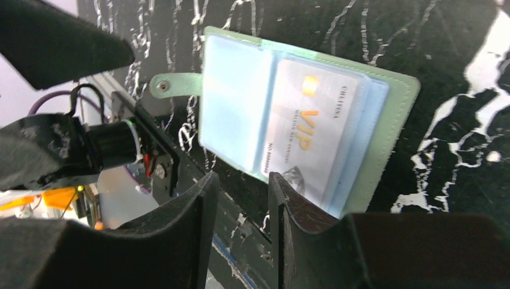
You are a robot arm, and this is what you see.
What translation, in centimetres, carries the fingertip point onto the white VIP card? Express it along the camera axes: x forward, y left, z up. -> (0.2, -4.2, 4.9)
